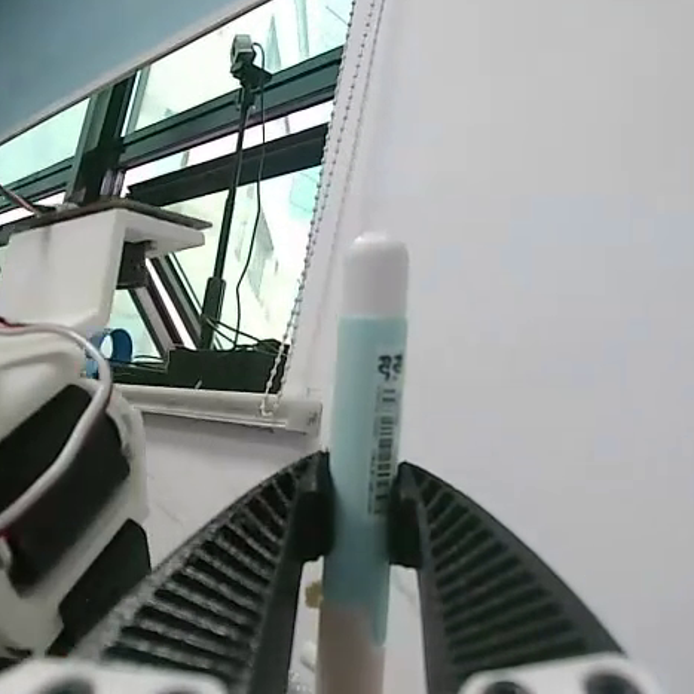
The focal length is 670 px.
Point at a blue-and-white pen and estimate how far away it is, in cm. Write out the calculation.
Position in the image: (370, 348)
Edges: (330, 462), (395, 466)
Size in the image = sqrt((395 - 330)^2 + (466 - 462)^2) = 65 px
Real size ≈ 1.2 cm
Distance = focal length * real size / size in the image = 670 * 1.2 / 65 = 12.4 cm
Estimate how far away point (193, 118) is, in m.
1.27
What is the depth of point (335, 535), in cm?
12.1
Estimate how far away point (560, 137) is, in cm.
55.0
